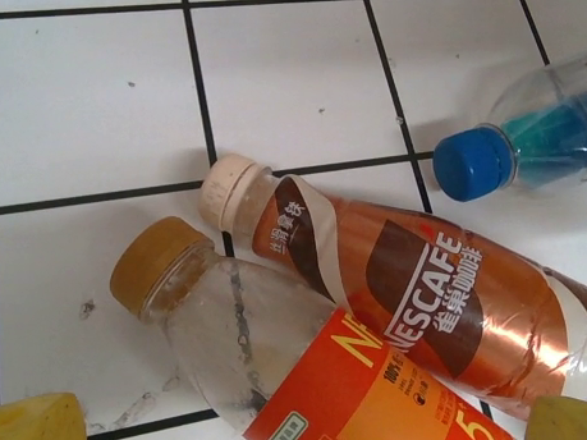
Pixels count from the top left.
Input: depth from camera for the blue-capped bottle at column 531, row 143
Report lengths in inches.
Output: The blue-capped bottle at column 531, row 143 sits about 8.8 inches away.
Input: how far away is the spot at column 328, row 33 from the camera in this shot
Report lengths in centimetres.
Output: It's 27.4 centimetres away.
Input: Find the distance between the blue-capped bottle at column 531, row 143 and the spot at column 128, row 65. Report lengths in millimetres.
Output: Best guess: 192 millimetres.
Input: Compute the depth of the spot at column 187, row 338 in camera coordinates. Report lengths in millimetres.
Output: I'd say 182 millimetres.
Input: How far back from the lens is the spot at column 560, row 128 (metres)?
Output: I'd say 0.220 metres.
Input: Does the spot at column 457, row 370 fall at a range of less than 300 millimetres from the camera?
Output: Yes
